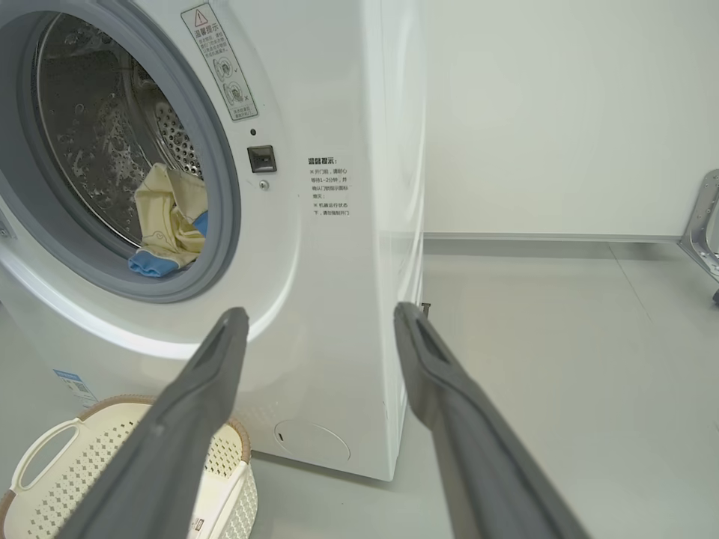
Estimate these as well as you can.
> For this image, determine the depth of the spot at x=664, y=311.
Around 79.4cm
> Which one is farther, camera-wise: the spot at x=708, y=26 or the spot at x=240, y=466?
The spot at x=708, y=26
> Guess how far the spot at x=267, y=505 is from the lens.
Around 50.7cm
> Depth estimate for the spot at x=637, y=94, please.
Around 71.9cm
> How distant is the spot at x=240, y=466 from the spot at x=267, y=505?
Around 14.8cm
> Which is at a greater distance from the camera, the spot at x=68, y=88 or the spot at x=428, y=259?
The spot at x=428, y=259
